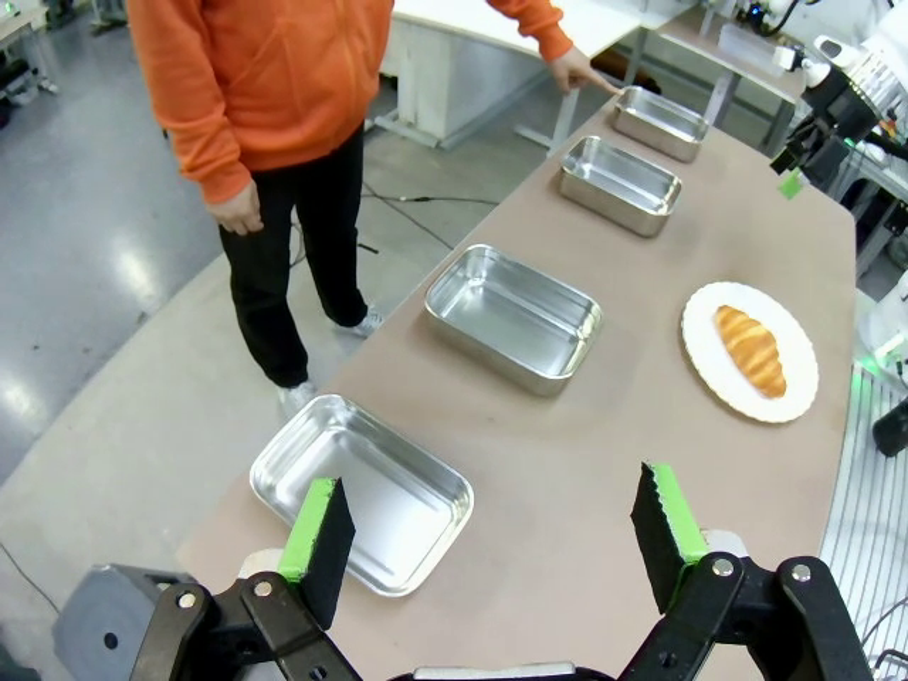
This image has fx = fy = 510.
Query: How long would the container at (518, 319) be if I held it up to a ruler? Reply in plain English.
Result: 186 millimeters.
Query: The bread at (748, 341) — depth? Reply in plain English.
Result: About 589 millimeters.
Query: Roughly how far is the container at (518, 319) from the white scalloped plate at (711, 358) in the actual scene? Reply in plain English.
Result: 254 millimeters or so.
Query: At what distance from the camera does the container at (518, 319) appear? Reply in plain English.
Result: 613 millimeters, roughly.
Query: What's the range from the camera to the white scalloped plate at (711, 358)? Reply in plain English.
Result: Around 597 millimeters.
